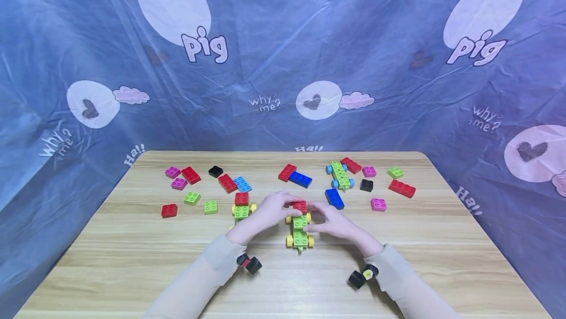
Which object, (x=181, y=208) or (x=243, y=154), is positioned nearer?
(x=181, y=208)

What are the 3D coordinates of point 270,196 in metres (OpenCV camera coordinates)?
(-0.017, 0.087, 0.435)

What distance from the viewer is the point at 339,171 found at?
62.3cm

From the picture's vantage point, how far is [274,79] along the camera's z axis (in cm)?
50.9

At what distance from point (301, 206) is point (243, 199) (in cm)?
14.1

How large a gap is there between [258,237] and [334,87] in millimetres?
467

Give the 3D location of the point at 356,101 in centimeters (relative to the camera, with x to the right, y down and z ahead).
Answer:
(21.6, -17.7, 56.6)

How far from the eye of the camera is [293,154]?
719 mm

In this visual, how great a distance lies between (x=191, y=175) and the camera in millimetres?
623

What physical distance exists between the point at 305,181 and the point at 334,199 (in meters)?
0.103

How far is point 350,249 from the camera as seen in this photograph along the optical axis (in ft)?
1.567

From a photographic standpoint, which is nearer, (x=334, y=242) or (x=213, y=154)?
(x=334, y=242)

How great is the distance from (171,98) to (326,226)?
0.542 metres

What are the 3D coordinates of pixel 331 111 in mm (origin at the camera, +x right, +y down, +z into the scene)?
(152, -156, 591)

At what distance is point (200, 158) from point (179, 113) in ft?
0.580

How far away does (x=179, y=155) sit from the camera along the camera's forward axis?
28.20 inches

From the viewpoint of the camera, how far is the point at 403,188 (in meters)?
0.582

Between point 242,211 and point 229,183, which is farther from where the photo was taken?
point 229,183

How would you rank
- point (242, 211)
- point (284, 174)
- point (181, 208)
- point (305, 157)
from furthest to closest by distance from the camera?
point (305, 157), point (284, 174), point (181, 208), point (242, 211)

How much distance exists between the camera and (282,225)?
0.520 metres

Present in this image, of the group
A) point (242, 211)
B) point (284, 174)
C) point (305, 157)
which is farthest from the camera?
point (305, 157)

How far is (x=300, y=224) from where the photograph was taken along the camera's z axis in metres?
0.465

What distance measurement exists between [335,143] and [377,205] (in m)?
0.261
